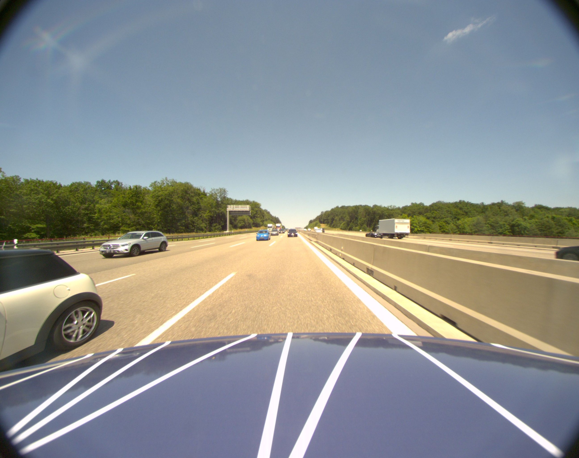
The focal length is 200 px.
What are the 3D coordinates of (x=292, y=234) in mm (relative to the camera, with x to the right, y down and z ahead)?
(387, 549, 36044)

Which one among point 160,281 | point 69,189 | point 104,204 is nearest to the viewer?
point 160,281

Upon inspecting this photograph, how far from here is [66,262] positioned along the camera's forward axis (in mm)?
2968

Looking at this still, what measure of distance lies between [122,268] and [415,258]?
1239cm

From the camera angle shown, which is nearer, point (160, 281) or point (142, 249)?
point (160, 281)

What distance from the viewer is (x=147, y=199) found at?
7266cm

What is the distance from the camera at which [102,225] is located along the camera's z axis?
57.7 meters

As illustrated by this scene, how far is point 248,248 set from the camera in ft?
57.5

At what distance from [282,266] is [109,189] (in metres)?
99.3

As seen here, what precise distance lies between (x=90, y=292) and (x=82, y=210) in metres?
74.3

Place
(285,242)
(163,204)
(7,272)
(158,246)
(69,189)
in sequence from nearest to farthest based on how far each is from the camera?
1. (7,272)
2. (158,246)
3. (285,242)
4. (69,189)
5. (163,204)

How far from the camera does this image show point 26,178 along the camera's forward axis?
1748 inches

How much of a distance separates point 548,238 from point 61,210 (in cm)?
8280

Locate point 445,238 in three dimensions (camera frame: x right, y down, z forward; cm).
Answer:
(2407, 106, 3160)

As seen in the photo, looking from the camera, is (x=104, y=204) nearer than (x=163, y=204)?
Yes

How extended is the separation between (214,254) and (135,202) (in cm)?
7152

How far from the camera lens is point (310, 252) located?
1355cm

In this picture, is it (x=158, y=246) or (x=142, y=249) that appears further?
(x=158, y=246)

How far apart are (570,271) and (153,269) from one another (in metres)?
18.5

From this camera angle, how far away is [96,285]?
3.14 metres

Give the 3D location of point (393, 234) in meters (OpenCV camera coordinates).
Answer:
(17.65, 0.61, 34.89)

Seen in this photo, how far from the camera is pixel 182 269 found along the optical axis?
881 cm

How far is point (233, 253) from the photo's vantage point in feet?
45.9
